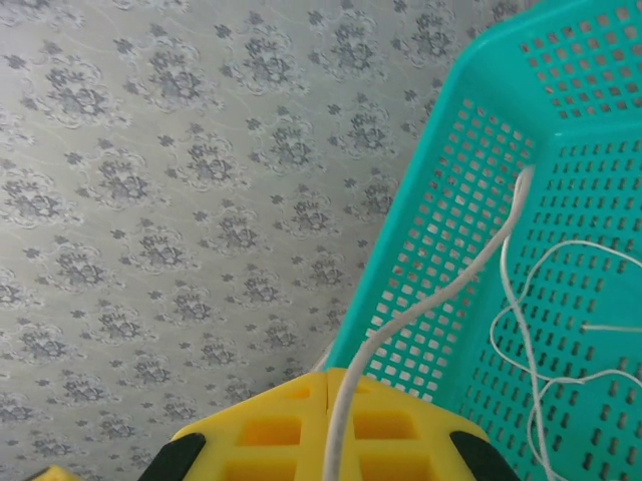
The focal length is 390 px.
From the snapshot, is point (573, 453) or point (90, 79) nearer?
point (573, 453)

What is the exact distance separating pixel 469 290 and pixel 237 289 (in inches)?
10.98

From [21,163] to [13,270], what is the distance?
0.120 meters

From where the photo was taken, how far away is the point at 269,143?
412 mm

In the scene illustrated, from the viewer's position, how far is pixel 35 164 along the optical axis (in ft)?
1.198

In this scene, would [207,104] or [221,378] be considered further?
[221,378]

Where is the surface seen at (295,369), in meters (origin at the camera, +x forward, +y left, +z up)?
(0.578, 0.040, -0.190)

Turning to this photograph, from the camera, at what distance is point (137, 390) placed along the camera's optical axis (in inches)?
20.49

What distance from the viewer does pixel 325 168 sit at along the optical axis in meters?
0.441

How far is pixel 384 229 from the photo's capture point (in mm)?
309

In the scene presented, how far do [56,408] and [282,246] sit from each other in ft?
1.195

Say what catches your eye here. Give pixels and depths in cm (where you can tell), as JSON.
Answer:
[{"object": "cable", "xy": [430, 301]}, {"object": "teal basket", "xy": [483, 150], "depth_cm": 32.3}]

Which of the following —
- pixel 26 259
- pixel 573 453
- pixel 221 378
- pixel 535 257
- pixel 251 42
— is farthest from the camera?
pixel 221 378

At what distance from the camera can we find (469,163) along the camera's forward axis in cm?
32.1

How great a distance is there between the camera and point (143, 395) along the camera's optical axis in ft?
1.731

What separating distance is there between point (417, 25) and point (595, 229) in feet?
0.855

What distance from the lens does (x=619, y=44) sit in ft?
0.813

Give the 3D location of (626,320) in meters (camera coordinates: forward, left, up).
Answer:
(0.240, -0.188, -0.049)
